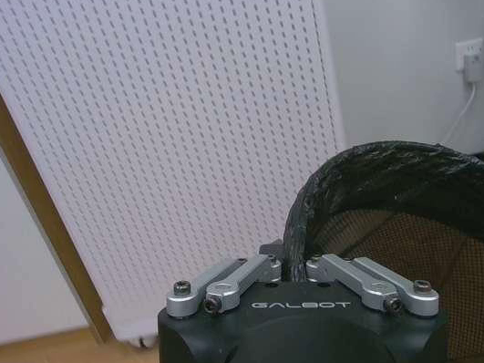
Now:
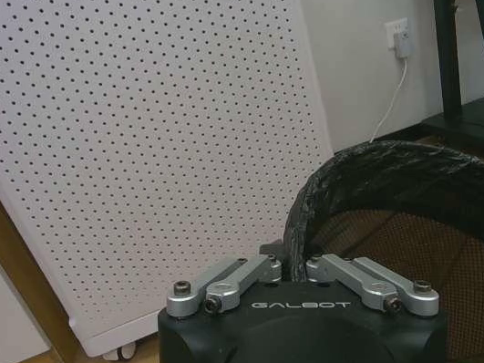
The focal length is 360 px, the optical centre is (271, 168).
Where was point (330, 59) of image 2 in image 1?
[387, 79]
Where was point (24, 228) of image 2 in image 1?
[71, 231]
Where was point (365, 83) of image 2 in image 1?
[424, 106]
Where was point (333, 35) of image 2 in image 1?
[393, 54]
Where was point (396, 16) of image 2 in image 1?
[468, 37]
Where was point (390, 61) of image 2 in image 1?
[456, 84]
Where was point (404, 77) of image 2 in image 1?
[470, 102]
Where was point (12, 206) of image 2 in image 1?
[63, 213]
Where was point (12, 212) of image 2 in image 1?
[63, 217]
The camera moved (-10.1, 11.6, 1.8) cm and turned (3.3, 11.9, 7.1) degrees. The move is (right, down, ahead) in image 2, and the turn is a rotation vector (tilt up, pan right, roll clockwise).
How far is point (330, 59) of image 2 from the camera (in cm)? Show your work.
In image 1: (387, 79)
Lens distortion: small
Without the rotation = (387, 79) rotated by (-3.3, -11.9, -7.1) degrees = (298, 95)
Disparity in y = 95 - 59 = 36 px
Pixels from centre = 95 - 168 = -73 px
Depth = (focal length * move down - pixels from centre * move ahead) / disparity = (360 * 11.6 - (-73) * 1.8) / 36 = (4176 - (-131.4)) / 36 = 4307.4 / 36 = 119.6 cm
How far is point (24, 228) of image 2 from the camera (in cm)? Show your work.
In image 1: (71, 231)
Lens distortion: small
Without the rotation = (71, 231) rotated by (-3.3, -11.9, -7.1) degrees = (-32, 298)
Disparity in y = 298 - 228 = 70 px
Pixels from centre = 298 - 168 = 130 px
Depth = (focal length * move down - pixels from centre * move ahead) / disparity = (360 * 11.6 - 130 * 1.8) / 70 = (4176 - 234) / 70 = 3942 / 70 = 56.3 cm
